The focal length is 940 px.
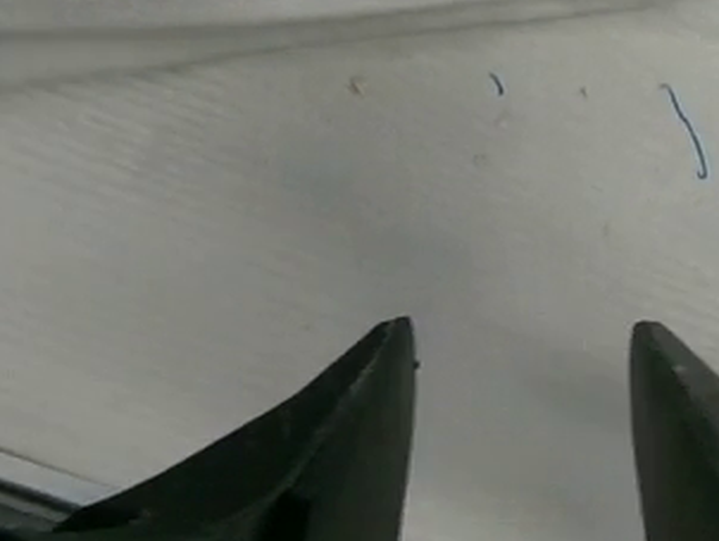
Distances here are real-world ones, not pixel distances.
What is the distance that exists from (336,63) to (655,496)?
12.9cm

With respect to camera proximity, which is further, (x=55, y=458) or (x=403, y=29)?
(x=55, y=458)

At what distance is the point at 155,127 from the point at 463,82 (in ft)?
0.226

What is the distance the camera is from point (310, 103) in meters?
0.212

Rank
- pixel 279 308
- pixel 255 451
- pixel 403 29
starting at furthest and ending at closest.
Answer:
1. pixel 279 308
2. pixel 403 29
3. pixel 255 451

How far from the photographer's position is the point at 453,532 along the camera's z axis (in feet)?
0.773

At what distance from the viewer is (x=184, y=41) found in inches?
8.30

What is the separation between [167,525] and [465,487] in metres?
0.166

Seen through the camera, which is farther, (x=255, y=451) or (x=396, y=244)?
(x=396, y=244)

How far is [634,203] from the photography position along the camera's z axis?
0.687 ft

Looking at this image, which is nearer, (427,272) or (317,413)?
(317,413)

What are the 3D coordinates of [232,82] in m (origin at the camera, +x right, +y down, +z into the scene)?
(-0.027, -0.042, 0.213)

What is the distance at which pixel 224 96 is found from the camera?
214 millimetres

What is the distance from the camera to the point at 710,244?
0.210 m

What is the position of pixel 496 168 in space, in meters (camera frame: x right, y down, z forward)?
(0.031, -0.023, 0.211)

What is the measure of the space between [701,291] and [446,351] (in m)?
0.062

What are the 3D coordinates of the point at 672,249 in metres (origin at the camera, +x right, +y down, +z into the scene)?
(0.073, -0.005, 0.211)

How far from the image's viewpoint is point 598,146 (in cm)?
20.7

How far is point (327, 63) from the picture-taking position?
0.209m

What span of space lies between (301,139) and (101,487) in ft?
0.325

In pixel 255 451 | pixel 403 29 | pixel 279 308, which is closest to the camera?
pixel 255 451

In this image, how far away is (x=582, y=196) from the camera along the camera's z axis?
0.210 meters
